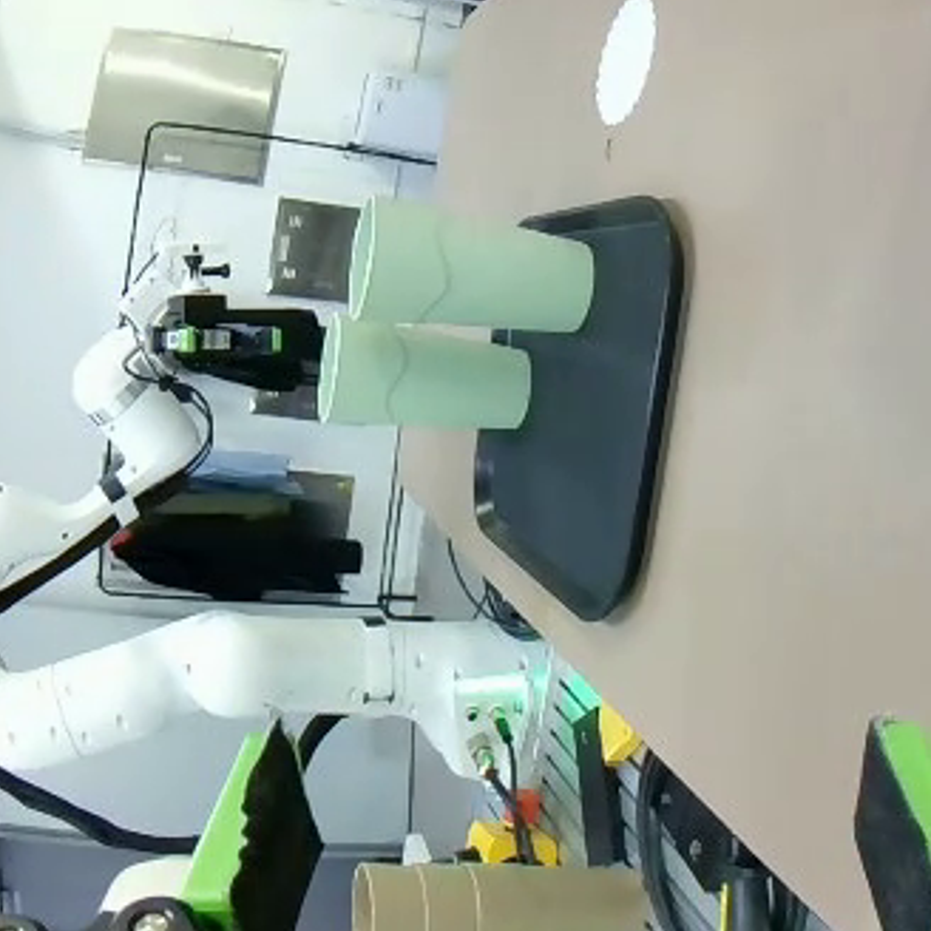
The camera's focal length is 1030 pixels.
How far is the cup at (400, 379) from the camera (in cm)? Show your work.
True span: about 16.2 cm
Endpoints: (321, 366), (525, 400)
Span in pixels = sqrt((525 - 321)^2 + (400 - 366)^2) = 207 px
Distance from the camera = focal length * true span / span in pixels = 1030 * 16.2 / 207 = 80.6 cm
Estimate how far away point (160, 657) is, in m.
1.027
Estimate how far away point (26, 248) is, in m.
3.898
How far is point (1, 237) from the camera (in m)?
3.858
